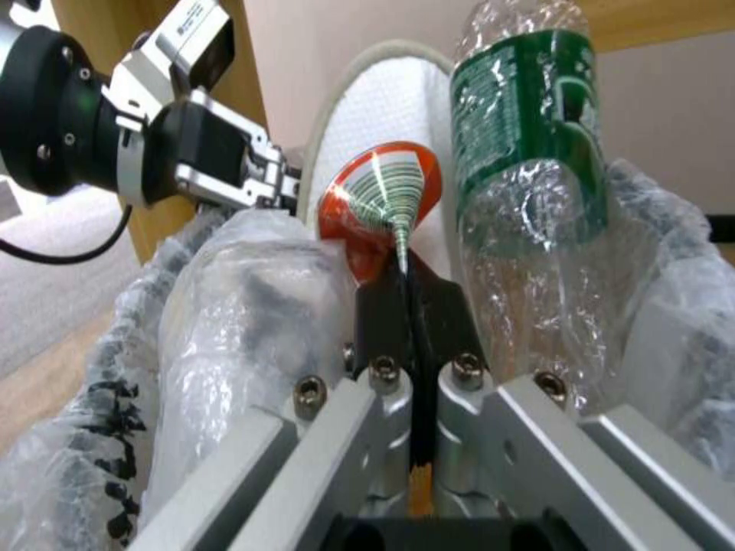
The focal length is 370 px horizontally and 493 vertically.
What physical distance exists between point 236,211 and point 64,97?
0.085m

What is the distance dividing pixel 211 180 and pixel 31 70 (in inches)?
3.22

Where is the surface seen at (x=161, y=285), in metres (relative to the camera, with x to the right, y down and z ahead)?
(-0.092, 0.004, 0.164)

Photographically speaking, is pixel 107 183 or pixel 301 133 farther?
pixel 301 133

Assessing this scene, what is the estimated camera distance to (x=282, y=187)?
19.6cm

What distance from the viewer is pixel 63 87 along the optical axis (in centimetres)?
17.1

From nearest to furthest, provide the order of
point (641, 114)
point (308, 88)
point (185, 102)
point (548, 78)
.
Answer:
point (548, 78), point (185, 102), point (641, 114), point (308, 88)

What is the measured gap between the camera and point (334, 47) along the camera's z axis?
1.068m

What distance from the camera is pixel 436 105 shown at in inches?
7.16

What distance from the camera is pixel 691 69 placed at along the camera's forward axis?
29.63 inches

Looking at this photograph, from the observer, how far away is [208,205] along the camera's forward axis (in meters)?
0.188

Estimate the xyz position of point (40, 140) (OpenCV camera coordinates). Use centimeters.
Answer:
(-14.9, -4.6, 16.7)

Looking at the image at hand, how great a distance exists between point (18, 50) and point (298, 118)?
3.556ft

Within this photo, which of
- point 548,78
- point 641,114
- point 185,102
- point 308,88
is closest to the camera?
point 548,78

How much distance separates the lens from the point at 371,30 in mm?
1010

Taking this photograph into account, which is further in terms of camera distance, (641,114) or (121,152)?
(641,114)

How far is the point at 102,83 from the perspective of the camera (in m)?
0.180

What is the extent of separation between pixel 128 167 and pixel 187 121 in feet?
0.110

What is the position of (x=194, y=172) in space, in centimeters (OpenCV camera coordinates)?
(-8.4, -3.7, 17.9)

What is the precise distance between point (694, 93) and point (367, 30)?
29.90 inches

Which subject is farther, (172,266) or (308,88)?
(308,88)

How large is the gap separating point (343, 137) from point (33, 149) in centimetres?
14.1

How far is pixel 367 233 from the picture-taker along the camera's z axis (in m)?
0.140
